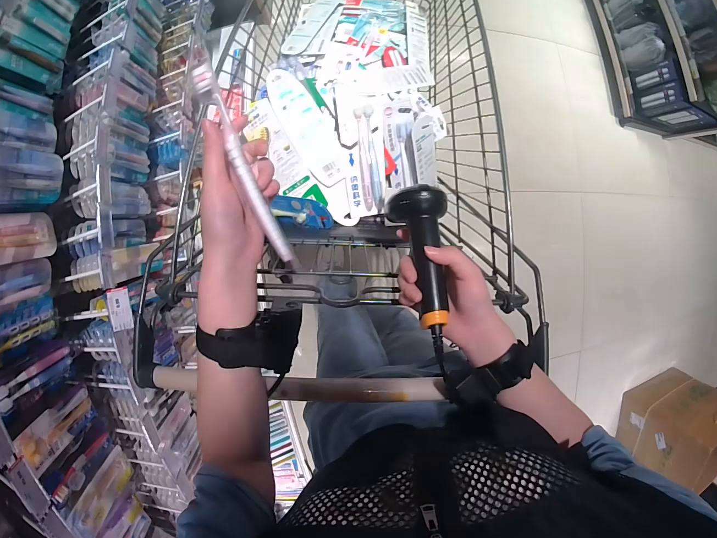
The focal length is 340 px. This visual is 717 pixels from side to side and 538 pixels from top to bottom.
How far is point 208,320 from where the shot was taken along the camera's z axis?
261 millimetres

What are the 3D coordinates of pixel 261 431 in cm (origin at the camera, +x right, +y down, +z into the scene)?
(-10.3, 16.2, 30.5)

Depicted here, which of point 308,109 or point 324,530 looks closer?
point 324,530

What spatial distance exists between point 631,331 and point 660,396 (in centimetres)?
56.7

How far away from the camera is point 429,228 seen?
0.328m

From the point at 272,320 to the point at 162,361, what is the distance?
0.503 m

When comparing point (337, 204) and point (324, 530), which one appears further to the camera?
point (337, 204)

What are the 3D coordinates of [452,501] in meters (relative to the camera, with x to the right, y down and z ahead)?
(0.061, 0.164, 0.190)

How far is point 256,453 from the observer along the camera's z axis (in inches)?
11.67

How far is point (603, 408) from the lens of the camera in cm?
145.7

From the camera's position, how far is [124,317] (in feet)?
1.423

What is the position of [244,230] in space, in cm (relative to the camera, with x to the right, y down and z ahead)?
(-9.2, -3.1, 25.9)

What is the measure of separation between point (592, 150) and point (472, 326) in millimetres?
1488

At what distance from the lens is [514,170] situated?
1.365 meters

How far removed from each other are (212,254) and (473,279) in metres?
0.232

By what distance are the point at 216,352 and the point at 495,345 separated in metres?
0.263

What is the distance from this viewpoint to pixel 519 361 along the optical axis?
0.982 ft

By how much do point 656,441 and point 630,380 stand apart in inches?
16.88

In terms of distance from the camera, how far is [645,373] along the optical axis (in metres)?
1.404

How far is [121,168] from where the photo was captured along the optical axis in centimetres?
54.1
